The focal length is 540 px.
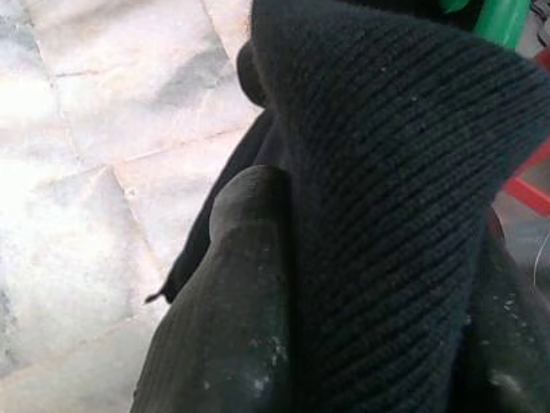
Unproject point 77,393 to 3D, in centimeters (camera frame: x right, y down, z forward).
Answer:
(-26.0, 24.6, 73.1)

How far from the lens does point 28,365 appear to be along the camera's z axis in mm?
727

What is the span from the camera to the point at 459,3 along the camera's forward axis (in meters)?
0.085

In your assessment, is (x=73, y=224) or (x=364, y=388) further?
(x=73, y=224)

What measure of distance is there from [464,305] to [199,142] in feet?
2.902

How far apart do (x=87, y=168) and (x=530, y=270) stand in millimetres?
695

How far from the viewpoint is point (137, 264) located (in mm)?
816

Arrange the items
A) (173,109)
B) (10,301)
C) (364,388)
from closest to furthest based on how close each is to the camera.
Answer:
1. (364,388)
2. (10,301)
3. (173,109)

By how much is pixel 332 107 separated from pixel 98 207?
82.2 centimetres

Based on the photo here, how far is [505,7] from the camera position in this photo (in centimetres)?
7.4

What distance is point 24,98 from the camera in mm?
873

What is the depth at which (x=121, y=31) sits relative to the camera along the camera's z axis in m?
0.967

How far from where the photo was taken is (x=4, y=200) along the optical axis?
2.631ft

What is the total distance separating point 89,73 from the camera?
91.9 cm

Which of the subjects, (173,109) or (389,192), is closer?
(389,192)

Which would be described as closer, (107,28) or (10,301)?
(10,301)

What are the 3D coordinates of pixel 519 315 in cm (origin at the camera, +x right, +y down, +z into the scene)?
(2.6, 1.2, 5.6)

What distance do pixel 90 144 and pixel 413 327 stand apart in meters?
0.879

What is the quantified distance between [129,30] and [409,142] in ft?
3.311

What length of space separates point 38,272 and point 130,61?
0.399 meters

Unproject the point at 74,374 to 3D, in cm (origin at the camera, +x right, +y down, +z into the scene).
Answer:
(-26.6, 22.4, 73.8)

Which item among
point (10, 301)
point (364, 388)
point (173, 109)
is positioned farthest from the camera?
point (173, 109)

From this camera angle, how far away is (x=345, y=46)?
59 millimetres
